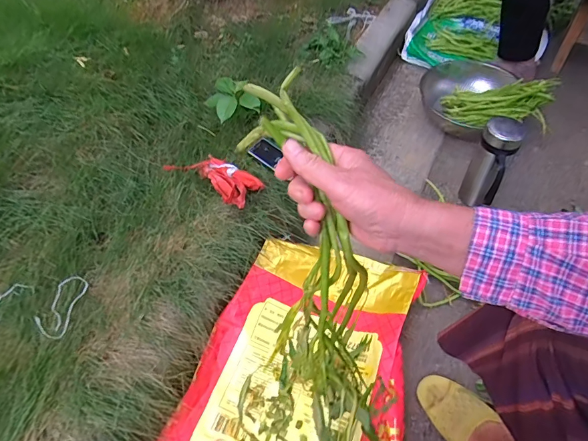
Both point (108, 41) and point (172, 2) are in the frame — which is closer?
point (108, 41)

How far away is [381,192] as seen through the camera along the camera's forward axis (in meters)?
0.309

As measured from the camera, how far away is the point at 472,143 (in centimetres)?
106.4

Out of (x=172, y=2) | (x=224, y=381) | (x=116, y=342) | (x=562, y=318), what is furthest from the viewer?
(x=172, y=2)

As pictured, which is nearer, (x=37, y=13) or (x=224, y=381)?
(x=224, y=381)

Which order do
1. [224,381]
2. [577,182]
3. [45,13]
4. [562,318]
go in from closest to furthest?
1. [562,318]
2. [224,381]
3. [577,182]
4. [45,13]

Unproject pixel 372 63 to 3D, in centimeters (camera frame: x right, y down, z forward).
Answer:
(23.5, -46.9, 115.1)

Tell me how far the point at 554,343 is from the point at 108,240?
2.616 feet

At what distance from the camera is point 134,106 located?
1.078m

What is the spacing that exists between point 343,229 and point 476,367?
0.361 metres

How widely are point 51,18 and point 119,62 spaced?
313 mm

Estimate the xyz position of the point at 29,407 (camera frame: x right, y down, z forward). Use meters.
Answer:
(-0.393, 0.280, 0.619)

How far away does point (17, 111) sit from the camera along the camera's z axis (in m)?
1.042

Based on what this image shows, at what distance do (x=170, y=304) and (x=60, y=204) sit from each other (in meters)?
0.396

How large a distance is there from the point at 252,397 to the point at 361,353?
21.9cm

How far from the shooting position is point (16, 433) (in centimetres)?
60.1

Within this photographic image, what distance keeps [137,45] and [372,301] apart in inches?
38.76

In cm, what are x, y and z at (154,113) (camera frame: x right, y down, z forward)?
(-36.9, -28.6, 107.8)

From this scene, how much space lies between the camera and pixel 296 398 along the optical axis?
734 mm

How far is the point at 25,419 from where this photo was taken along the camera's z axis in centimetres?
61.2

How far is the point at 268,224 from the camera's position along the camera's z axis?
0.777 meters

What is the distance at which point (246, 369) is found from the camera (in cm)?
74.6

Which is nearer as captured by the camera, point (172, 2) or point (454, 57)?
point (454, 57)
